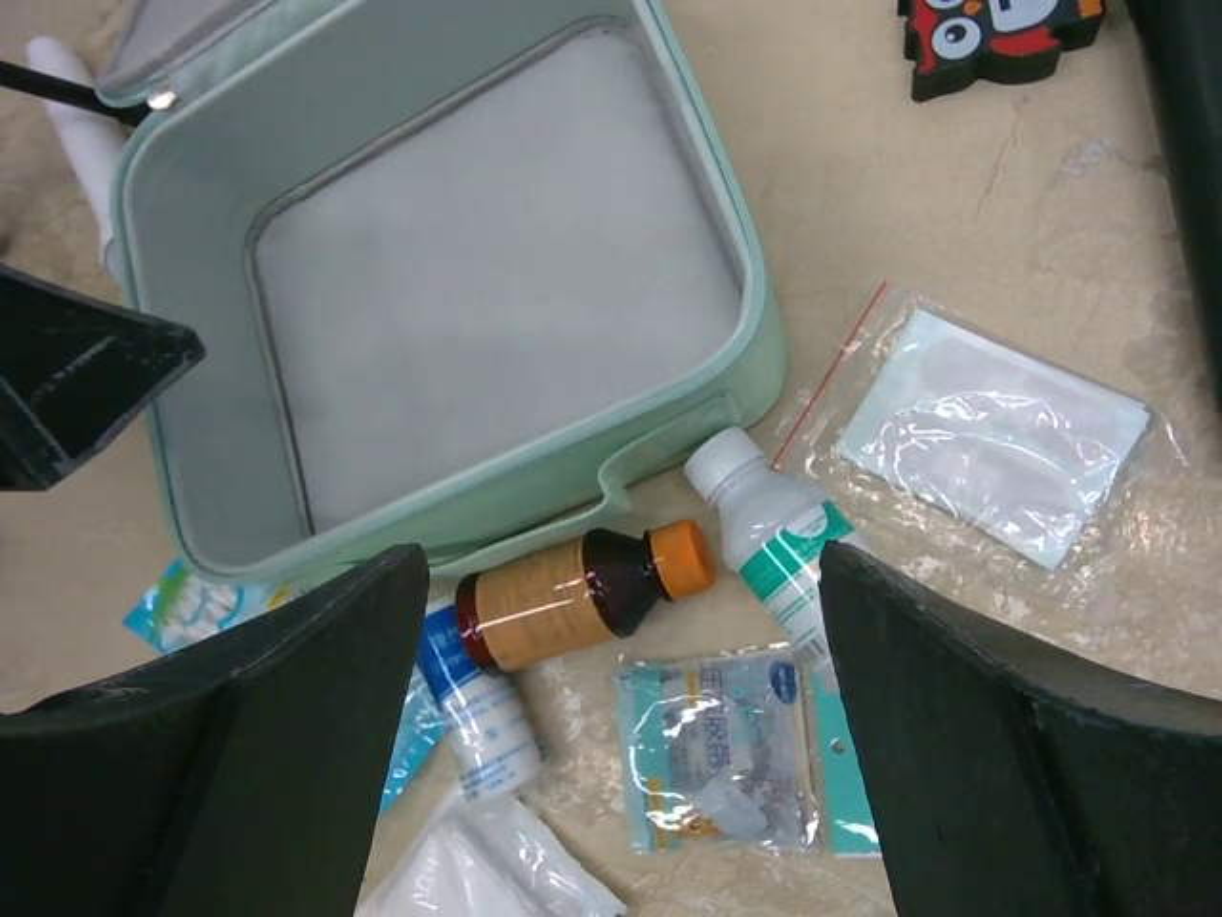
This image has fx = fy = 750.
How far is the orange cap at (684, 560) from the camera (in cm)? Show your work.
Actual size ≈ 2.8 cm
Endpoints: (672, 523), (695, 594)
Apparent size = √((695 − 672)² + (594 − 523)²) = 75 px
Depth = focal length × actual size / apparent size = 750 × 2.8 / 75 = 28.0 cm
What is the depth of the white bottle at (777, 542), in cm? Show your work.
Actual size ≈ 4.1 cm
Endpoints: (739, 574), (830, 501)
Apparent size = √((830 − 739)² + (574 − 501)²) = 117 px
Depth = focal length × actual size / apparent size = 750 × 4.1 / 117 = 26.3 cm
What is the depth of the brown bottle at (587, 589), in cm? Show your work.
Actual size ≈ 10.1 cm
Endpoints: (460, 632), (706, 550)
Apparent size = √((706 − 460)² + (632 − 550)²) = 259 px
Depth = focal length × actual size / apparent size = 750 × 10.1 / 259 = 29.2 cm
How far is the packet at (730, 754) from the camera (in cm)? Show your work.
Actual size ≈ 7.2 cm
Endpoints: (622, 764), (807, 747)
Apparent size = √((807 − 622)² + (764 − 747)²) = 186 px
Depth = focal length × actual size / apparent size = 750 × 7.2 / 186 = 29.0 cm
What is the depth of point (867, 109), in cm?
31.9
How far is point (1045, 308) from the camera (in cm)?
28.6
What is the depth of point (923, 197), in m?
0.306
